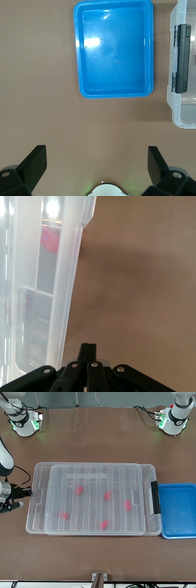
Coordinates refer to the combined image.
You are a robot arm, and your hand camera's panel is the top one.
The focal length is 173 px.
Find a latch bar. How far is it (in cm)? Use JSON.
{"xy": [182, 58], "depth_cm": 44.6}
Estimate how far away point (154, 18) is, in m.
0.590
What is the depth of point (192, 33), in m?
0.592
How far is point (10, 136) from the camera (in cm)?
70.6
